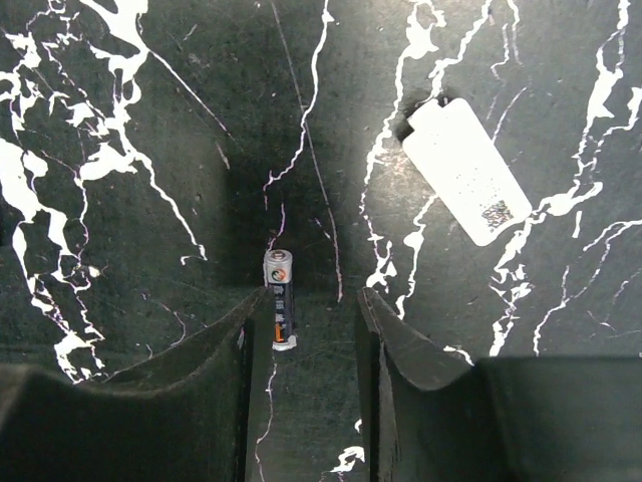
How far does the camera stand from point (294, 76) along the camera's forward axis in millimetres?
138

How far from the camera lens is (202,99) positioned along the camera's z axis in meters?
0.140

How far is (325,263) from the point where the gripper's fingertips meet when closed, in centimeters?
2.3

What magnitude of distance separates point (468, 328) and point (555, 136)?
8.6 cm

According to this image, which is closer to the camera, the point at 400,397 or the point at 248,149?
the point at 400,397

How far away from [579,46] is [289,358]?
0.522 feet

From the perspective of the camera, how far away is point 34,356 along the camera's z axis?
0.187m

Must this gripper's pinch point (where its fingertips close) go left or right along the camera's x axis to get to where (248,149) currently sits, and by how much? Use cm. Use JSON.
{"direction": "left", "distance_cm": 2.1}

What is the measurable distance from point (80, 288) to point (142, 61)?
9.1cm

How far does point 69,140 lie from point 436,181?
0.404ft

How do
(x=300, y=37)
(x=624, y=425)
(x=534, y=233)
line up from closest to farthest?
(x=624, y=425), (x=300, y=37), (x=534, y=233)

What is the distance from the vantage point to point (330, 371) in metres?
0.196

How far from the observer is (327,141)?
0.483 feet

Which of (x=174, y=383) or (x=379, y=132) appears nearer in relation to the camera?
(x=174, y=383)

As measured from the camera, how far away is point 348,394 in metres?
0.203

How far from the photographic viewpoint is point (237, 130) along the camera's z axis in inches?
5.70

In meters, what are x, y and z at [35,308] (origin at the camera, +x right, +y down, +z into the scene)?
(-0.114, 0.027, 0.176)

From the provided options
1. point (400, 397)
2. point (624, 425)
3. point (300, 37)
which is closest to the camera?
point (624, 425)

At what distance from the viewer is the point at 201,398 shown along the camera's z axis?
0.231 ft

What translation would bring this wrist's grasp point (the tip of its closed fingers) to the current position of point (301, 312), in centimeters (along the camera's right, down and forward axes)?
(-0.5, 1.1, 3.1)

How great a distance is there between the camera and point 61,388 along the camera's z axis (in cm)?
4.0

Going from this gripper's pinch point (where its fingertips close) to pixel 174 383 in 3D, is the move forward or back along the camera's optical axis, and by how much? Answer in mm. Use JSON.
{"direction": "back", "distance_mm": 80}

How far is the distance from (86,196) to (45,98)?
0.109ft

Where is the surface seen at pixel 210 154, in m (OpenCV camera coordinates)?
(-0.037, -0.029, 0.148)

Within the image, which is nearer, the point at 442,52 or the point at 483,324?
the point at 442,52

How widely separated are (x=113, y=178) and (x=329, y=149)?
0.246 ft

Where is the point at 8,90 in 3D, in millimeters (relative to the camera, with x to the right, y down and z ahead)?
(-97, -47, 138)
